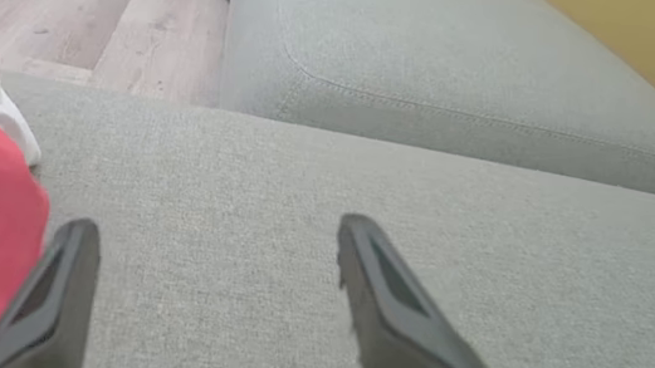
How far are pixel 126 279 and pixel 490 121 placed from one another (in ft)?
1.681

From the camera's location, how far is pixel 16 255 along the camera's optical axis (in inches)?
7.70

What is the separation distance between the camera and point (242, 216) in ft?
1.073

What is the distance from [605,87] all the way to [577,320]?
0.553m

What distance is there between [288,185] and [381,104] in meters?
0.316

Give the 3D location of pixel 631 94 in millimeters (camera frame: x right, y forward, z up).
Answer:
(371, 831, 111)

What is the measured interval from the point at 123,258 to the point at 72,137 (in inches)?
4.55

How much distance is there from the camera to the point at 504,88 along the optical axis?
0.727 m

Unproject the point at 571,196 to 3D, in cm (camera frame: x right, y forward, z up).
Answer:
(17.2, 47.7, -0.9)

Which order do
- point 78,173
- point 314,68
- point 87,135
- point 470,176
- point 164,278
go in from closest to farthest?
point 164,278 → point 78,173 → point 87,135 → point 470,176 → point 314,68

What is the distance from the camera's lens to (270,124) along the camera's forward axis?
45.5 centimetres

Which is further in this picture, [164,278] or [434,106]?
[434,106]

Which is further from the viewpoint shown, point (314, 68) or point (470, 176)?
point (314, 68)

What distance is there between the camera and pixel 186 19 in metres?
1.631

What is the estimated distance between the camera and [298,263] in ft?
1.014

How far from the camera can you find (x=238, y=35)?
0.939m

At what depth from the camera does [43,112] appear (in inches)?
14.59

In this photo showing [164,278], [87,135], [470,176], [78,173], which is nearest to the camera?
[164,278]

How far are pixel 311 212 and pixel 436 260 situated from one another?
0.235 feet

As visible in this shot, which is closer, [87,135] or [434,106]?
[87,135]

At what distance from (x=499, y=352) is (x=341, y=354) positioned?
7.9cm

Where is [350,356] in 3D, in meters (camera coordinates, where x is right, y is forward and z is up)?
(0.009, 0.268, -0.074)

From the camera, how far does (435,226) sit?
1.238ft
